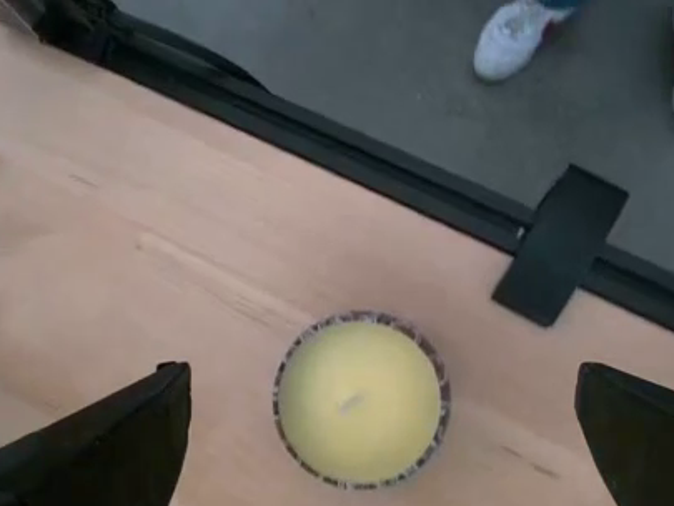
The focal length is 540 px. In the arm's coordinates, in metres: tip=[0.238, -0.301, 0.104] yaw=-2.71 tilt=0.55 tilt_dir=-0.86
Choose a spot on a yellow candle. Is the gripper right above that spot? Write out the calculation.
Yellow candle: pixel (361, 386)
Spot straight below the gripper: (412, 394)
Gap right in the image ≈ -0.018 m
Gap up in the image ≈ 0.003 m
Image right, in the arm's axes = (cos(yaw), sin(yaw)) = (cos(-2.71), sin(-2.71)) = (-0.908, -0.418)
Image up, in the arm's axes = (-sin(yaw), cos(yaw)) = (0.418, -0.908)
Move = gap right · image right + gap up · image up = -0.018 · (-0.908, -0.418) + 0.003 · (0.418, -0.908) = (0.018, 0.005) m
New position = tip + move = (0.238, -0.301) + (0.018, 0.005) = (0.256, -0.296) m
Length of the move = √(0.018² + 0.005²) = 0.019 m
Lined up (within 0.02 m)? 0.019 < 0.02, so yes
